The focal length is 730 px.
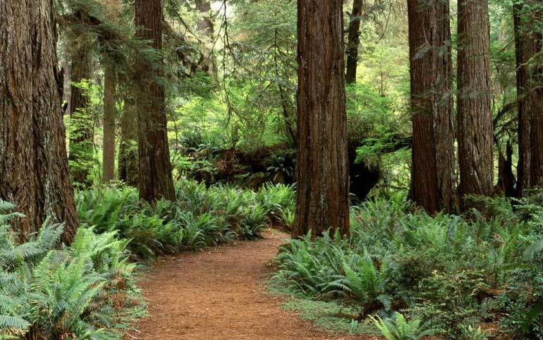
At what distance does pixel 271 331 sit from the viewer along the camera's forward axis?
700cm

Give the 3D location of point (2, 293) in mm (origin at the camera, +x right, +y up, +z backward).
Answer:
(-1726, -788, -4573)

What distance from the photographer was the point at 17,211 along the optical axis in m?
6.18

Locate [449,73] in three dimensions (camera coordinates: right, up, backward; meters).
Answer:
(3.04, 1.68, -12.97)

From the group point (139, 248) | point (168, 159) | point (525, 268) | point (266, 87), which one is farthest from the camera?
point (266, 87)

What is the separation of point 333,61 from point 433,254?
4.24 metres

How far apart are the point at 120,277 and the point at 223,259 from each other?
4962mm

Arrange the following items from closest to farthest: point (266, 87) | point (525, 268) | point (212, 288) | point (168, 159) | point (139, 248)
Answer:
point (525, 268) < point (212, 288) < point (139, 248) < point (168, 159) < point (266, 87)

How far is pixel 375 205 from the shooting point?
1444 cm

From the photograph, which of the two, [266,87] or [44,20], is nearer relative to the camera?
[44,20]

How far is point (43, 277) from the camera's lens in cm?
548

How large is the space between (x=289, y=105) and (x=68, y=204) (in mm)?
10626

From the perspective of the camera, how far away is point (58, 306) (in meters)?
5.63

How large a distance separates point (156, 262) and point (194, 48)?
5.17 metres

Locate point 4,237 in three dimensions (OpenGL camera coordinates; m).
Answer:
(-1.91, -0.48, -5.08)

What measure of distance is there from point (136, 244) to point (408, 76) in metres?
10.5

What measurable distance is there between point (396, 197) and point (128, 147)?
6.42 meters

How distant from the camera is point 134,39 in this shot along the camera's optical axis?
11.3 m

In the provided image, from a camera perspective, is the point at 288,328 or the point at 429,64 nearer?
the point at 288,328

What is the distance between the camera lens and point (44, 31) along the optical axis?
256 inches

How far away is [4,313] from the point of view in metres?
4.42

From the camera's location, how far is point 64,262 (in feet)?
20.2

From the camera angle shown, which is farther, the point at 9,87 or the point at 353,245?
the point at 353,245
